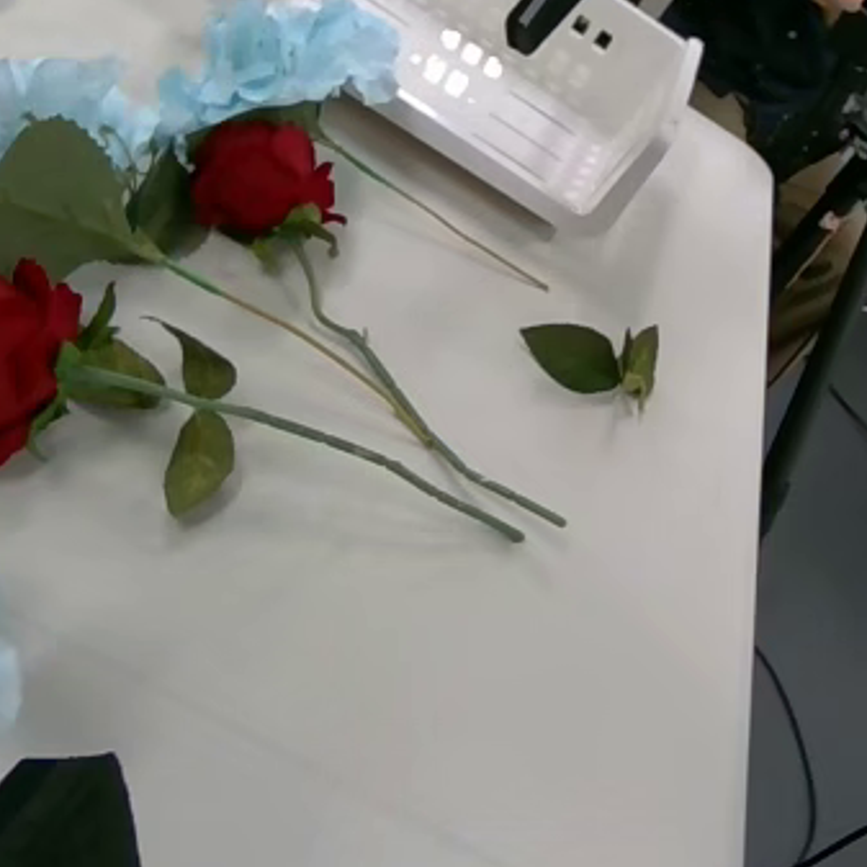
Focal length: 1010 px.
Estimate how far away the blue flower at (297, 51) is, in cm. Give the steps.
True span ≈ 14.7 cm
Endpoints: (163, 76), (396, 34)
Span in the image = √((396 - 163)² + (76 - 34)²) = 237 px
Depth = focal length · true span / span in the image = 1010 · 14.7 / 237 = 62.6 cm
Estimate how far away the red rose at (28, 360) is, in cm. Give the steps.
True span ≈ 7.7 cm
Endpoints: (28, 261), (28, 441)
Span in the image = 441 - 261 = 180 px
Depth = focal length · true span / span in the image = 1010 · 7.7 / 180 = 43.2 cm
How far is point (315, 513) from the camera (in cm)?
49.6
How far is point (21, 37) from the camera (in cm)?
62.8
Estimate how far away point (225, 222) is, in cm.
59.8
